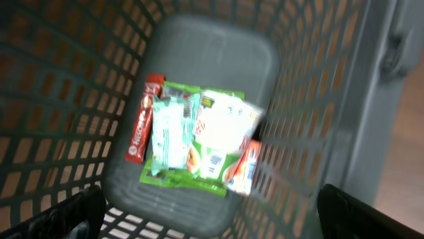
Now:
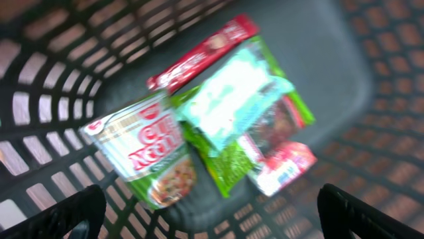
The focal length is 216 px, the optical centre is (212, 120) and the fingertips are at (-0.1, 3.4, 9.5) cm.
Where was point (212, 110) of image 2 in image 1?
[168, 151]
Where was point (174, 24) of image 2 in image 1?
[109, 118]
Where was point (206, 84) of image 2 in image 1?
[153, 139]
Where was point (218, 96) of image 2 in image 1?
[164, 140]
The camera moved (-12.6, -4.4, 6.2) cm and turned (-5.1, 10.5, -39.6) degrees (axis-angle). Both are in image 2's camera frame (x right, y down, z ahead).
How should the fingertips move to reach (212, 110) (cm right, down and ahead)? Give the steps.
Same point in image 1: (168, 151)
Lens distortion: small
With the camera's turn undone = (168, 151) rotated by (5.1, -10.5, 39.6) degrees = (124, 84)
Shift in x = 124 - 212 = -88 px
Pixels from centre = 124 - 212 = -88 px
Depth = (focal length · move right - pixels from centre · move ahead) / shift = (216 · (-12.6) - (-88) · 6.2) / (-88) = (-2721.6 - (-545.6)) / (-88) = -2176 / (-88) = 24.7 cm
Right of the camera = (x - centre x) · depth / focal length = (212 - 212) · 24.7 / 216 = 0.0 cm
Down from the camera = (y - centre y) · depth / focal length = (110 - 120) · 24.7 / 216 = -1.1 cm
From the fingertips = (right, down, depth) - fingertips = (0.0, -1.1, 24.7) - (-0.1, 3.4, 9.5) = (0.1, -4.5, 15.2) cm
Is that point where the fingertips would close? no
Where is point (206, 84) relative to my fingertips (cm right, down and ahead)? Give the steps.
Same point in image 1: (153, 139)
Lens distortion: small
With the camera's turn undone = (153, 139) rotated by (5.1, -10.5, 39.6) degrees = (119, 63)
Shift in x = 119 - 206 = -87 px
Pixels from centre = 119 - 212 = -93 px
Depth = (focal length · move right - pixels from centre · move ahead) / shift = (216 · (-12.6) - (-93) · 6.2) / (-87) = (-2721.6 - (-576.6)) / (-87) = -2145 / (-87) = 24.7 cm
Right of the camera = (x - centre x) · depth / focal length = (206 - 212) · 24.7 / 216 = -0.7 cm
Down from the camera = (y - centre y) · depth / focal length = (84 - 120) · 24.7 / 216 = -4.1 cm
From the fingertips = (right, down, depth) - fingertips = (-0.7, -4.1, 24.7) - (-0.1, 3.4, 9.5) = (-0.6, -7.5, 15.2) cm
Is that point where the fingertips would close? no
